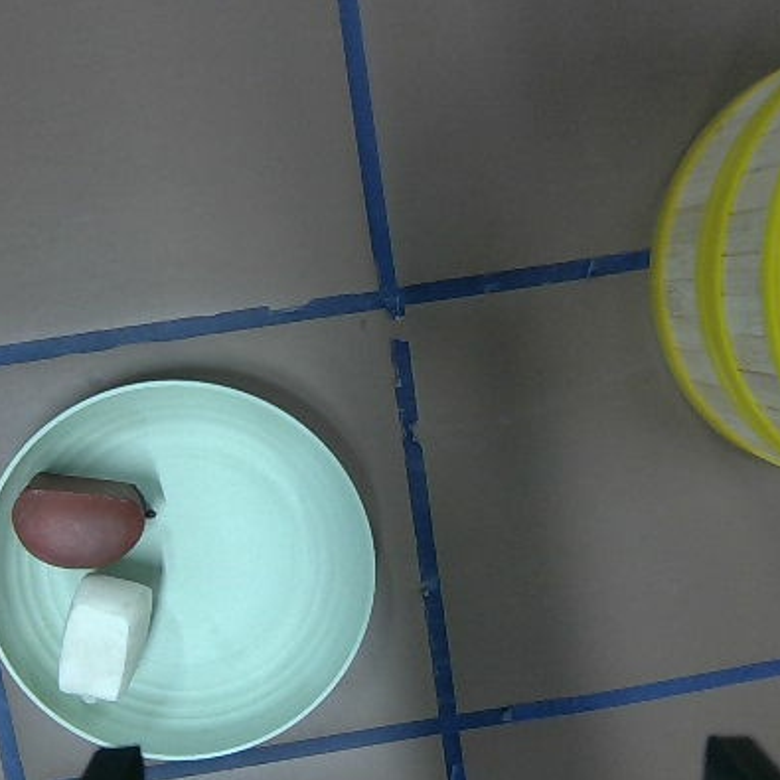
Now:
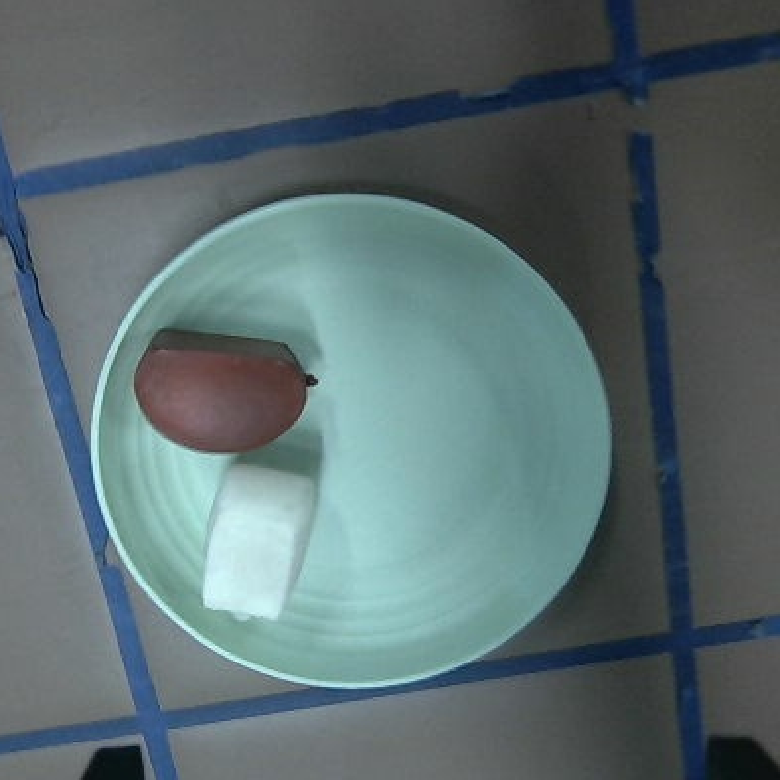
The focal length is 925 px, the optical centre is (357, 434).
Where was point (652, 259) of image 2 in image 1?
[412, 428]
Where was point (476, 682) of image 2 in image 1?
[288, 759]
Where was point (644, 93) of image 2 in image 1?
[402, 313]
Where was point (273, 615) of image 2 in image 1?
[113, 696]
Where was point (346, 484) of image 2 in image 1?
[181, 595]
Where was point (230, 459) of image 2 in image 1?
[85, 572]
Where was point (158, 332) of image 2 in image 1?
[36, 475]
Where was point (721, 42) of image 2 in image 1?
[451, 281]
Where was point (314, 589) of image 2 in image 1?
[154, 681]
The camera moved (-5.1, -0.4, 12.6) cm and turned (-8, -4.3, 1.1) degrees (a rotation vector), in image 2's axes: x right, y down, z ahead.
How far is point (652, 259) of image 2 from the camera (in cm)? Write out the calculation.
Match in image 1: (412, 428)
Lens distortion: small
Without the rotation = (412, 428) rotated by (8, 4.3, -1.1) degrees = (482, 296)
Disparity in x = 482 - 652 = -170 px
Pixels from centre = 482 - 357 = 125 px
Depth = (focal length * move right - pixels from centre * move ahead) / disparity = (925 * (-5.1) - 125 * 12.6) / (-170) = (-4717.5 - 1575) / (-170) = -6292.5 / (-170) = 37.0 cm
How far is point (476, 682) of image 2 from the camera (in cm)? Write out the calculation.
Match in image 1: (288, 759)
Lens distortion: small
Without the rotation = (288, 759) rotated by (8, 4.3, -1.1) degrees = (364, 620)
Disparity in x = 364 - 476 = -112 px
Pixels from centre = 364 - 357 = 7 px
Depth = (focal length * move right - pixels from centre * move ahead) / disparity = (925 * (-5.1) - 7 * 12.6) / (-112) = (-4717.5 - 88.2) / (-112) = -4805.7 / (-112) = 42.9 cm
